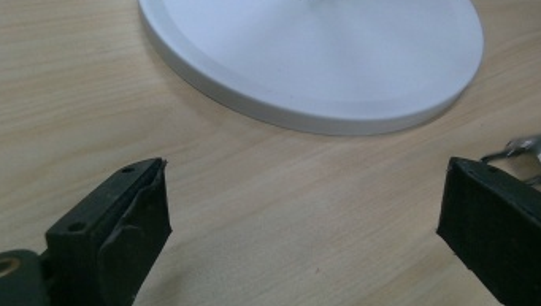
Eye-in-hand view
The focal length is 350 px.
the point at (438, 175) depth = 16.0cm
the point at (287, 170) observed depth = 15.0cm
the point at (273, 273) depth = 12.5cm
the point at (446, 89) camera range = 17.7cm
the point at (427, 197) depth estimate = 15.3cm
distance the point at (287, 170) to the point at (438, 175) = 7.2cm
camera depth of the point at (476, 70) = 19.1cm
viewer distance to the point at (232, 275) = 12.3cm
